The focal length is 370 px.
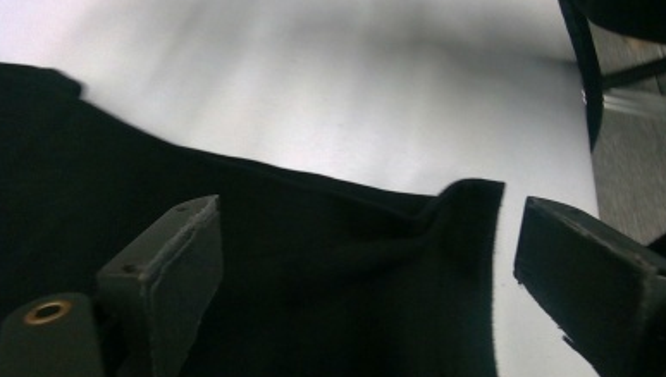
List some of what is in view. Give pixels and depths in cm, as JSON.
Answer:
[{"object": "cloth", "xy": [317, 278], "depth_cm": 16.8}]

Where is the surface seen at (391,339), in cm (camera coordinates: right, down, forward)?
(2.5, 6.4, 15.6)

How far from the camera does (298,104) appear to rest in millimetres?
218

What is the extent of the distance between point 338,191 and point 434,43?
132 mm

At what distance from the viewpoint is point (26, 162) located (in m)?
0.181

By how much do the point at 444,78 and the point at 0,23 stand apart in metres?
0.277

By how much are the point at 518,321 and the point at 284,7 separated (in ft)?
0.772

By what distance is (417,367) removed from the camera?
0.151 meters

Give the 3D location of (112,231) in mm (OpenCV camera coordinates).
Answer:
(-101, 20, 172)

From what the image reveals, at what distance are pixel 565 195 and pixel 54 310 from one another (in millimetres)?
221

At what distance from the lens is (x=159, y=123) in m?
0.206

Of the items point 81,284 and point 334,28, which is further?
point 334,28

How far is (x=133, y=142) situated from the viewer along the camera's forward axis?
0.627 ft

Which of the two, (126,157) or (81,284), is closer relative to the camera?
(81,284)

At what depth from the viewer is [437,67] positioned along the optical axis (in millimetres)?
239

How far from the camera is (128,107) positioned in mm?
209

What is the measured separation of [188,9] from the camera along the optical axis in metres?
0.249

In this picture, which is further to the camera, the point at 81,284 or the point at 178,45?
the point at 178,45
